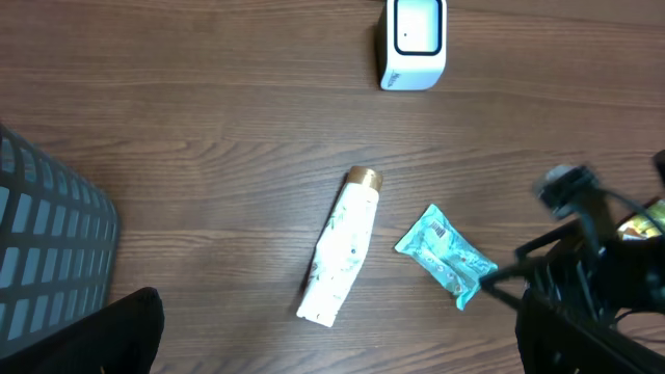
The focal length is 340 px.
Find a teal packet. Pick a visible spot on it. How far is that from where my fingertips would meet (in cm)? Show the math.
Where the fingertips would meet: pixel (330, 307), depth ≈ 9.5 cm
Teal packet: pixel (432, 242), depth ≈ 48.0 cm
Forward = object depth - fingertip depth = 48.0 - 9.5 = 38.5 cm
Right of the fingertips ≈ 14.1 cm
Down from the fingertips ≈ 4.4 cm
Distance = √(forward² + right² + down²) = √(38.5² + 14.1² + 4.4²) = 41.2 cm
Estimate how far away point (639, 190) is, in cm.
56.6
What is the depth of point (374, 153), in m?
0.507
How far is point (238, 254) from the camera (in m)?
0.449
